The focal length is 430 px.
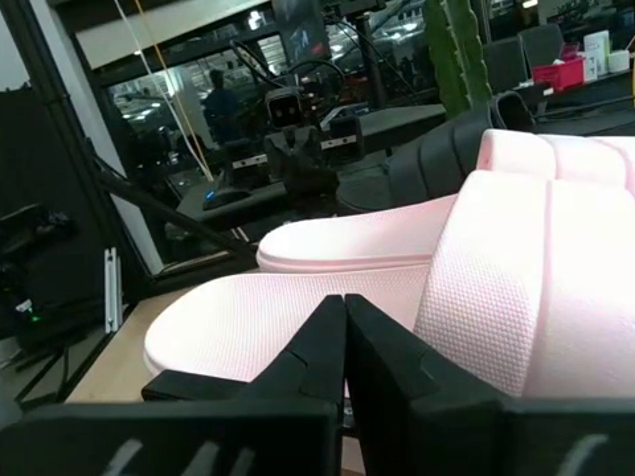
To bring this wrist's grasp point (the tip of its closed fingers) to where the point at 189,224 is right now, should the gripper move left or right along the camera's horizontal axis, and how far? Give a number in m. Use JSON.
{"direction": "left", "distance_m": 0.234}

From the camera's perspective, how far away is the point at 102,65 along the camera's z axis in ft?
11.638

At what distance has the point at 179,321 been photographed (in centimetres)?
17.5

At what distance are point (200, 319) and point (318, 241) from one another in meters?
0.076

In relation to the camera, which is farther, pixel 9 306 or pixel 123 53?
pixel 123 53

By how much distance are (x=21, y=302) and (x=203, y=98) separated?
131.67 inches

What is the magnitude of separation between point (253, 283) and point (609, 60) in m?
2.847

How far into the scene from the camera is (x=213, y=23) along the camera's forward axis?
11.836 feet

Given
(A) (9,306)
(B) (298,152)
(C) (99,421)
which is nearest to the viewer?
(C) (99,421)

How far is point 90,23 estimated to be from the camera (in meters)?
3.426

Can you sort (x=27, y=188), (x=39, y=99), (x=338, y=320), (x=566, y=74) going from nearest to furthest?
(x=338, y=320) < (x=39, y=99) < (x=566, y=74) < (x=27, y=188)

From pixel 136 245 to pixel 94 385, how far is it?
0.311 metres

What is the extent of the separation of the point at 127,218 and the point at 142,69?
342.0cm

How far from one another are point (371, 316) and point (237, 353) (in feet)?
0.263

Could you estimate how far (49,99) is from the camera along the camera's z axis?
0.662m

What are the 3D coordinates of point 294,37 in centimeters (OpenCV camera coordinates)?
(-7.3, -62.6, 133.0)

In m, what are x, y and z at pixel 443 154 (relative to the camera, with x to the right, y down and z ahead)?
(0.088, -0.058, 0.299)

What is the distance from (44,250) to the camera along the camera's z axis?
32.38 inches

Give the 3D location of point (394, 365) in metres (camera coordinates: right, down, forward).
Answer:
(0.012, 0.020, 0.068)

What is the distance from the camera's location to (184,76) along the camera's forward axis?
3711mm

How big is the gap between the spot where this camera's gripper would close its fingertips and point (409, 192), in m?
0.215

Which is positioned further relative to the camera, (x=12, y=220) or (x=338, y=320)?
(x=12, y=220)

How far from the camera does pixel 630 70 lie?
2.313m

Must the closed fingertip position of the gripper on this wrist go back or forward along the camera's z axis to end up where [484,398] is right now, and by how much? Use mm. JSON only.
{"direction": "back", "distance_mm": 51}

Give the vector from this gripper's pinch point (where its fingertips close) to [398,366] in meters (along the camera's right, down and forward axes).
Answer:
(0.005, 0.002, -0.042)

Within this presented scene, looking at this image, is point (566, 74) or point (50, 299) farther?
point (566, 74)

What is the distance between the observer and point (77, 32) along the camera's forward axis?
3381 mm
